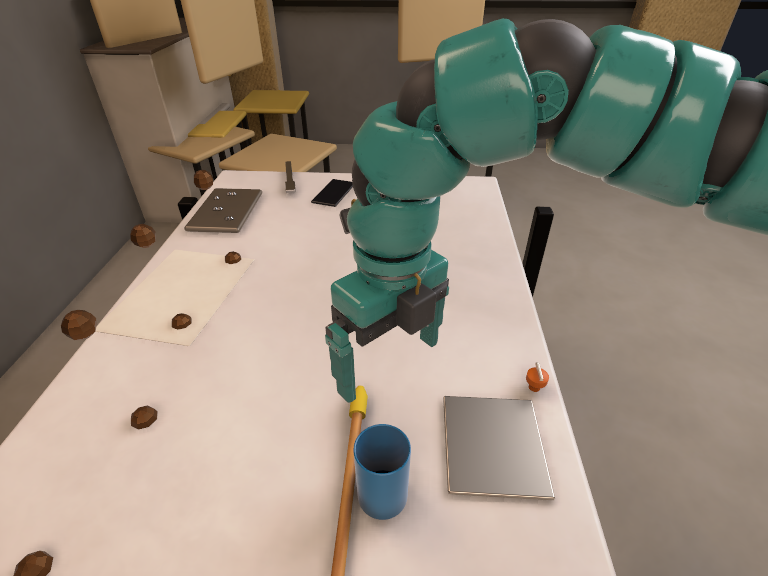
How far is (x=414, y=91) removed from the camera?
0.302 metres

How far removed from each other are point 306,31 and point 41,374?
262.4 cm

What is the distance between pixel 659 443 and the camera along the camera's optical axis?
1.518 metres

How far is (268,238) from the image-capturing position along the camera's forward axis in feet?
3.642

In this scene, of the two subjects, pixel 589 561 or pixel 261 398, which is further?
pixel 261 398

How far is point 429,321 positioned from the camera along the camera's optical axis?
42.5 centimetres

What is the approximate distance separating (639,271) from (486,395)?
1907 mm

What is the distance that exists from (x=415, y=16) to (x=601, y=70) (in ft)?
7.336

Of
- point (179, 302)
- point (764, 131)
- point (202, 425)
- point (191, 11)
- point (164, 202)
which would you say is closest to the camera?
point (764, 131)

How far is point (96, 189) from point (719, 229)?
3.323m

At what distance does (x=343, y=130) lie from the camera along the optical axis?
354.5 centimetres

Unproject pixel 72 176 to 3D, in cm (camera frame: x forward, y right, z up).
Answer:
(207.9, -141.5, 50.7)

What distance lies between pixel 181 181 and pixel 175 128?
0.281 meters

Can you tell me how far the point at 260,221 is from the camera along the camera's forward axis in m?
1.174

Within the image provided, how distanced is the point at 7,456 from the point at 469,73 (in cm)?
79.3

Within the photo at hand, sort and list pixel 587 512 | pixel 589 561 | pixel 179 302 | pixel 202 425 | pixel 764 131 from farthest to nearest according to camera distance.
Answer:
pixel 179 302 > pixel 202 425 > pixel 587 512 > pixel 589 561 > pixel 764 131

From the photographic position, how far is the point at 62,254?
6.679ft

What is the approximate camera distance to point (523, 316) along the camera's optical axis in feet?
2.907

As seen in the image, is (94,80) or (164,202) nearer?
(94,80)

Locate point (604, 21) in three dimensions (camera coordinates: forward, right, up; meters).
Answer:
(2.991, 1.442, 1.743)

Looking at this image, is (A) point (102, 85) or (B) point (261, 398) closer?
(B) point (261, 398)

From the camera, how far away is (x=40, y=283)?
1920mm

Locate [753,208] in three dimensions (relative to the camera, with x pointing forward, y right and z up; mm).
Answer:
(273, 221, 47)
